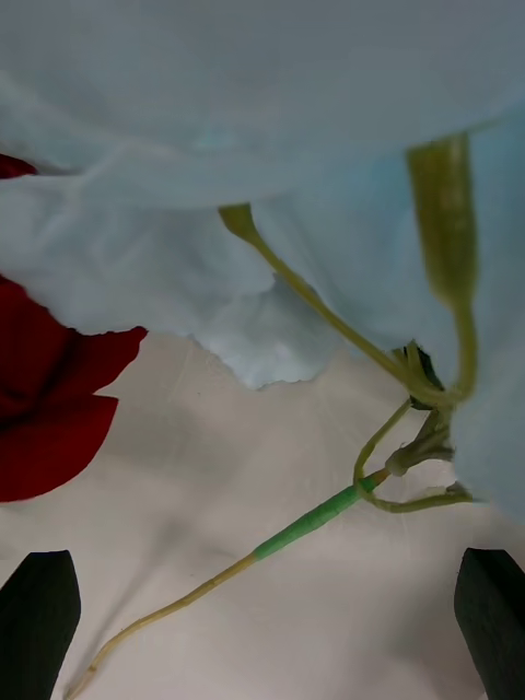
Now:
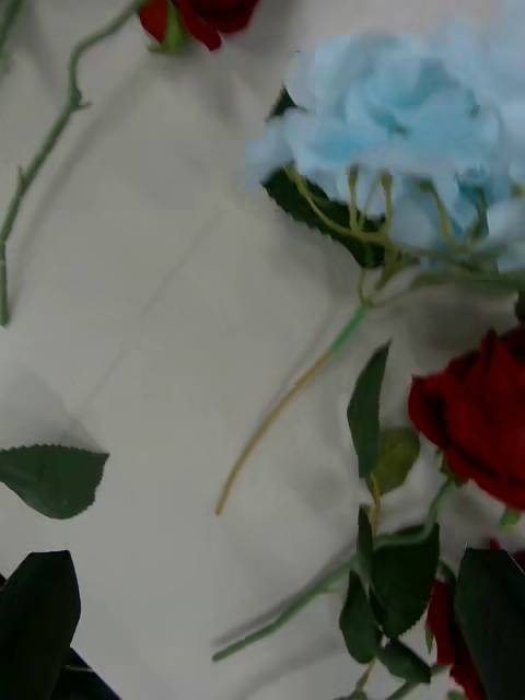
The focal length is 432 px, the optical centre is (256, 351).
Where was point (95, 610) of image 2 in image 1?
out of view
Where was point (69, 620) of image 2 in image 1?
on the gripper
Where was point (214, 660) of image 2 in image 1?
out of view
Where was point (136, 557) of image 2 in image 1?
out of view
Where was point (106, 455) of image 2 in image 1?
out of view
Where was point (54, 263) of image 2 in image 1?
out of view
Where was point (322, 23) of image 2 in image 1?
out of view
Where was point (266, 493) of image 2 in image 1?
out of view
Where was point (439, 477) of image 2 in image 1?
out of view
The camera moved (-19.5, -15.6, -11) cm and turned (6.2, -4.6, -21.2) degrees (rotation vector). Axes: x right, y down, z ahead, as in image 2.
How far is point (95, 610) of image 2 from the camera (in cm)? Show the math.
In image 1: out of view, so can't triangulate
Estimated depth ~ 34.6 cm
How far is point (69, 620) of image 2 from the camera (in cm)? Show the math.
In image 1: it moves with the camera, so can't triangulate
Estimated depth ~ 9.5 cm
